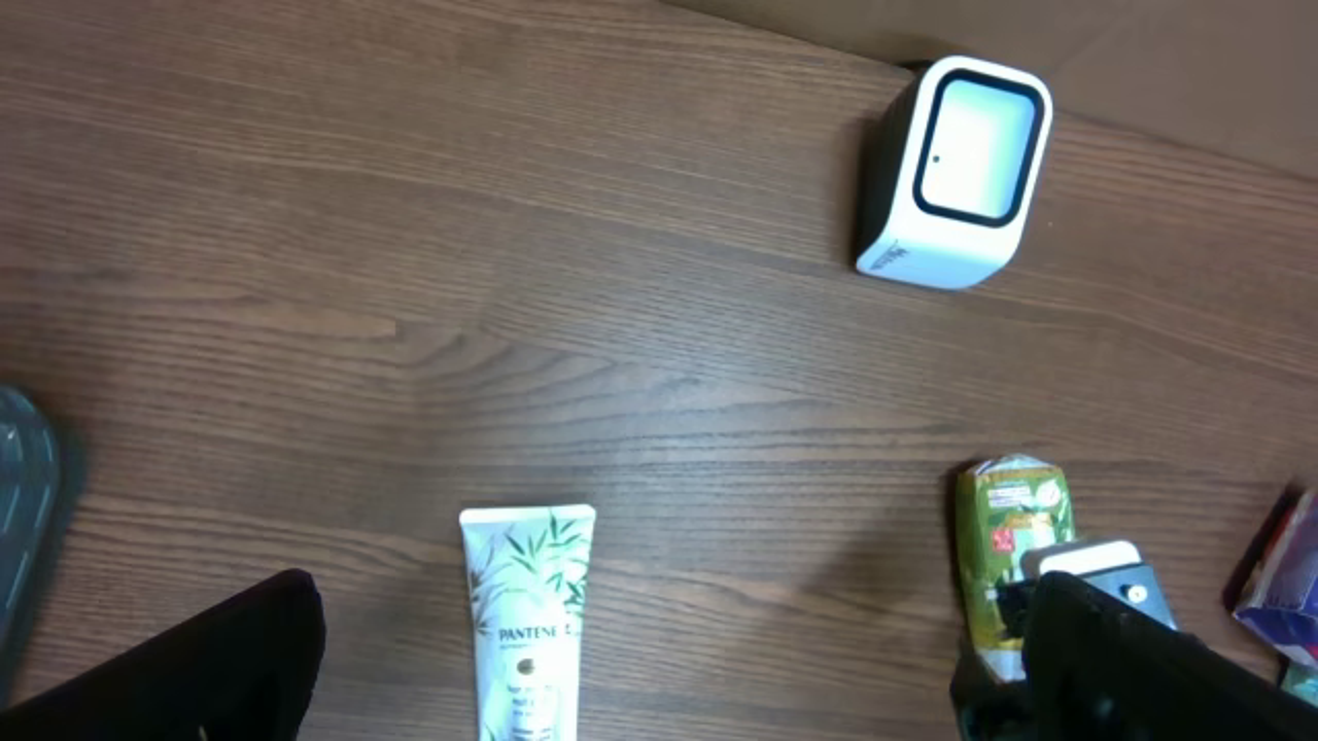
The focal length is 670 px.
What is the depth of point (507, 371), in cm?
40.5
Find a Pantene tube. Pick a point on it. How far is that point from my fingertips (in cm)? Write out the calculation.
Where the fingertips would meet: at (657, 609), depth ≈ 9.5 cm
Pantene tube: at (528, 544), depth ≈ 38.4 cm
Ahead = object depth − fingertip depth = 38.4 − 9.5 = 28.9 cm
Right of the fingertips ≈ -7.7 cm
Down from the fingertips ≈ 6.5 cm
Straight-line distance = √(ahead² + right² + down²) = √(28.9² + (-7.7)² + 6.5²) = 30.6 cm
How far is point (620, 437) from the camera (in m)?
0.412
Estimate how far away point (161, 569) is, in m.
0.355
